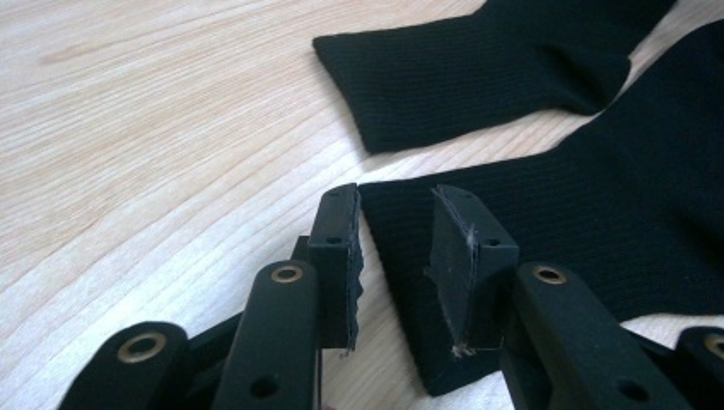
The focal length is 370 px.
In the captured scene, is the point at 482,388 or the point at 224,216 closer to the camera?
the point at 482,388

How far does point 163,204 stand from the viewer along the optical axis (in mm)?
137

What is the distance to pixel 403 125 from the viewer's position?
163mm

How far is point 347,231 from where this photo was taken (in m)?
0.078

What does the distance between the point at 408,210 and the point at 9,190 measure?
14.6cm

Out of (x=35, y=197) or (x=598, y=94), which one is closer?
(x=35, y=197)

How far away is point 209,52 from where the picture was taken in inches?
7.06

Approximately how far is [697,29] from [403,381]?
0.260 metres

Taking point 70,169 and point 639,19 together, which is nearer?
point 70,169

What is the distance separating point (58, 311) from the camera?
0.116m

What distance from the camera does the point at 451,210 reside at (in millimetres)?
87

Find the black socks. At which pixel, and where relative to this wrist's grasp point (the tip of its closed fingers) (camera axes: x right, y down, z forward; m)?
(528, 77), offset (0.074, -0.072, 0.073)

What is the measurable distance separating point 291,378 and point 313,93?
5.69 inches

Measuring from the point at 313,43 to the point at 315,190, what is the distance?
83 millimetres

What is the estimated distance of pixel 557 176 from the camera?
0.156 m

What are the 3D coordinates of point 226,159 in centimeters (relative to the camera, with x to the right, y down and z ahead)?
(-5.5, -1.8, 15.0)

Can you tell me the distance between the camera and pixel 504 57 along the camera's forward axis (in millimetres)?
193

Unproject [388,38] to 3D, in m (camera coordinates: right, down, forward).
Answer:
(0.013, -0.086, 0.189)
